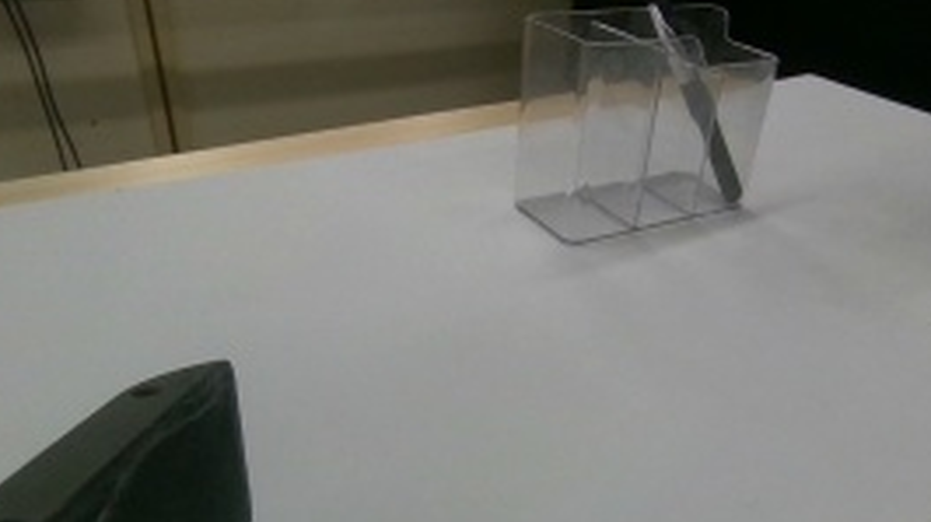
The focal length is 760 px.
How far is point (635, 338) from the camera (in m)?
0.323
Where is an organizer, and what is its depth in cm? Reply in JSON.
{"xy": [642, 103], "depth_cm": 36.2}
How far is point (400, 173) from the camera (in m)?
0.450
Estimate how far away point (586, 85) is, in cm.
34.6
